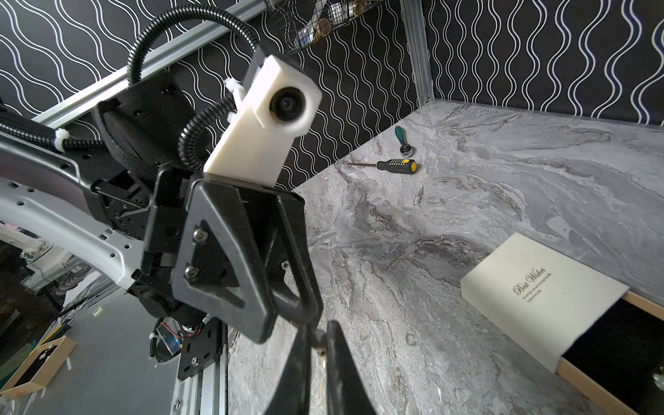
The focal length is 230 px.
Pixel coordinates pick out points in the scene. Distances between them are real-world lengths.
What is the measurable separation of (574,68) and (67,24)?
974 mm

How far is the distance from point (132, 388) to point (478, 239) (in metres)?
0.608

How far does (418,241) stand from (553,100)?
1.361 ft

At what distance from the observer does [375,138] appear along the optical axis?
2.250 ft

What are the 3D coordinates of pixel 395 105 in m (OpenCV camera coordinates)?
(0.237, -0.295, 0.748)

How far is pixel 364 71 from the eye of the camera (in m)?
0.677

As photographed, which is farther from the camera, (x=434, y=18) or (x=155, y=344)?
(x=434, y=18)

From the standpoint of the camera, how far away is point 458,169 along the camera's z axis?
0.451m

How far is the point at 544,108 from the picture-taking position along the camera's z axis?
48.8 centimetres

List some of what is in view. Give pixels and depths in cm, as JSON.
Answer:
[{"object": "green-handled ratchet", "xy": [402, 139], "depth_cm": 59.8}, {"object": "black-and-yellow-handled screwdriver", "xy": [395, 166], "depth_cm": 51.3}]

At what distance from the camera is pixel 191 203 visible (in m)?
0.134

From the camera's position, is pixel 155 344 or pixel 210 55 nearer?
pixel 155 344

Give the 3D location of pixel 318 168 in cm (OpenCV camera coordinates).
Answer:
(-1.2, -10.3, 74.8)

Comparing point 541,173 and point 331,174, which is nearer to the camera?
point 541,173

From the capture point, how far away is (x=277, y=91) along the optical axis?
0.444 ft

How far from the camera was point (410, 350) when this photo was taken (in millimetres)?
269

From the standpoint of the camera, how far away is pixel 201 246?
135 mm

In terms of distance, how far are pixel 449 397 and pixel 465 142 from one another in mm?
445
